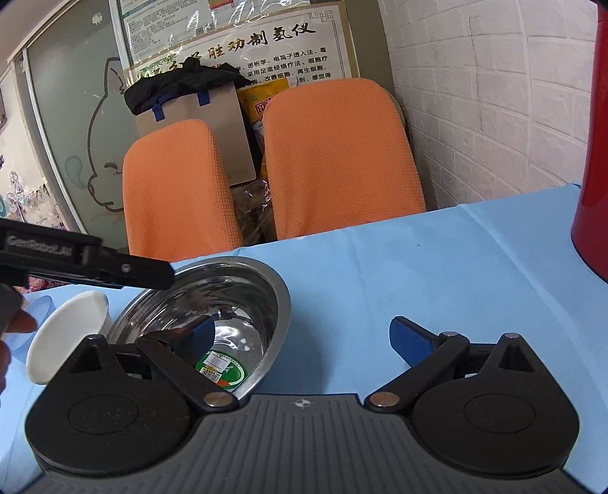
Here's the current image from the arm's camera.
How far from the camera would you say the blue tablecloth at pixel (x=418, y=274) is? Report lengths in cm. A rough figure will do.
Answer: 23
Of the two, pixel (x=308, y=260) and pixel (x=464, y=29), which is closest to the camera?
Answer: pixel (x=308, y=260)
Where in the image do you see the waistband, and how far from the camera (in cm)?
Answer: Not in view.
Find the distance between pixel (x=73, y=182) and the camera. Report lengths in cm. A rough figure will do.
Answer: 119
